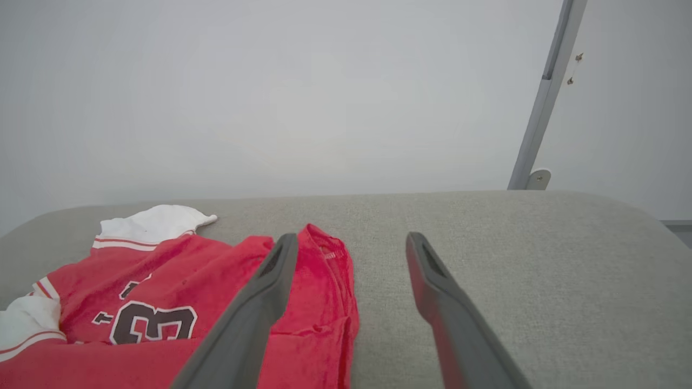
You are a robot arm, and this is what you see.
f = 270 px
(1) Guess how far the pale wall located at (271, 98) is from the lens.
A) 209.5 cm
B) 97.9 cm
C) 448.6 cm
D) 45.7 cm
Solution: D) 45.7 cm
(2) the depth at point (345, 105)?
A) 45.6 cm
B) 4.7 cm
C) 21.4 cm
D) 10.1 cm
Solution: A) 45.6 cm
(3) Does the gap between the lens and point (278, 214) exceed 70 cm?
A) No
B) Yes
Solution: A) No
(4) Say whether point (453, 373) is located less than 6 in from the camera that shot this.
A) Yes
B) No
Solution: A) Yes
